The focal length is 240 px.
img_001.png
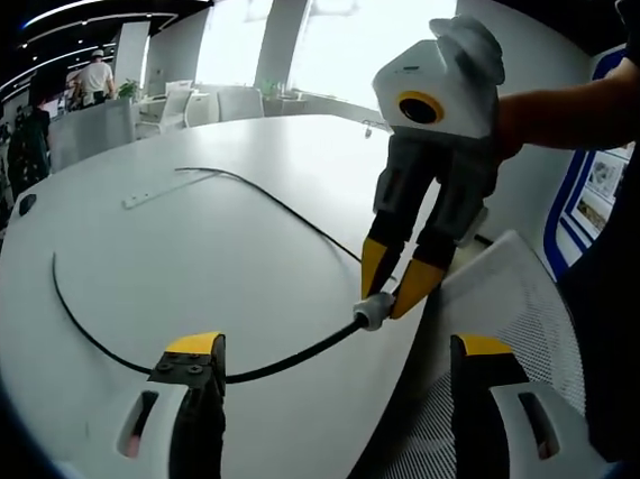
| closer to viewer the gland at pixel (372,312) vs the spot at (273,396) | gland at pixel (372,312) |
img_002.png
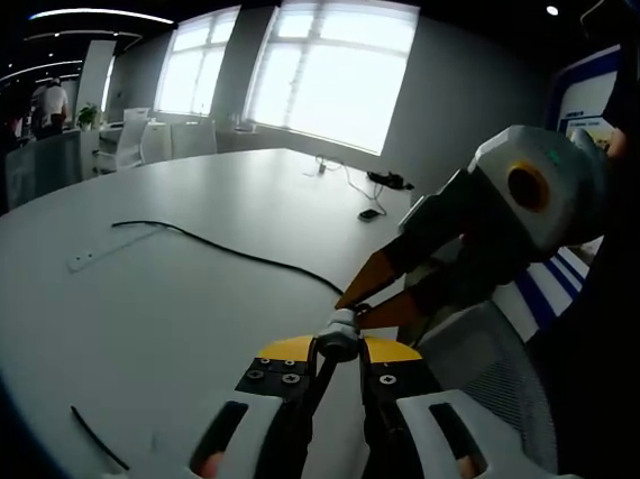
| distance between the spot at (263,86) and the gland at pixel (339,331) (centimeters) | 309 |
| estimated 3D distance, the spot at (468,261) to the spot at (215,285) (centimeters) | 39 |
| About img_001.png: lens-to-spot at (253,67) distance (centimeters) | 276 |
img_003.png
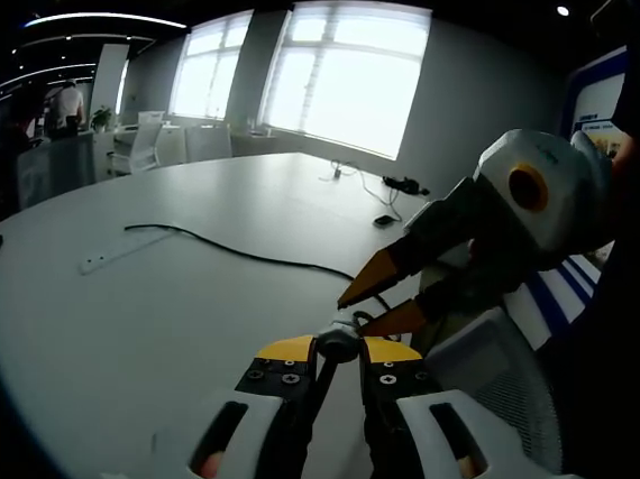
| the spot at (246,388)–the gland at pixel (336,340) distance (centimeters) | 5 |
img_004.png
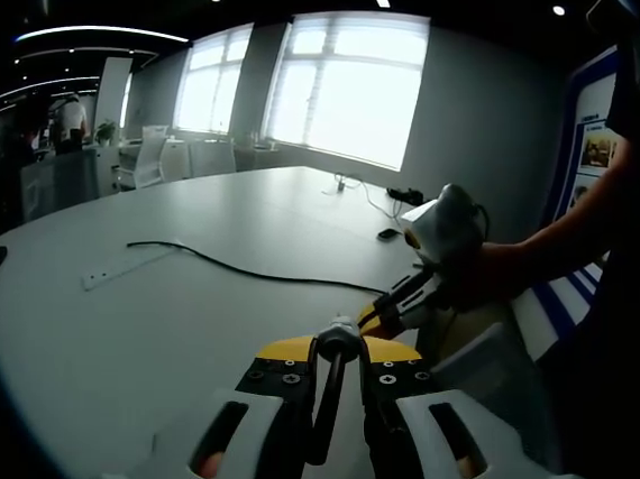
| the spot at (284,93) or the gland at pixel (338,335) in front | gland at pixel (338,335) |
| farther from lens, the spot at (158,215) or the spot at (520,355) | spot at (158,215) |
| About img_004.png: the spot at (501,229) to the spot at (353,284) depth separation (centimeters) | 119 |
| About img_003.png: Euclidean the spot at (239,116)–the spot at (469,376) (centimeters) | 344 |
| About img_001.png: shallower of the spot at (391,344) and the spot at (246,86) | spot at (391,344) |
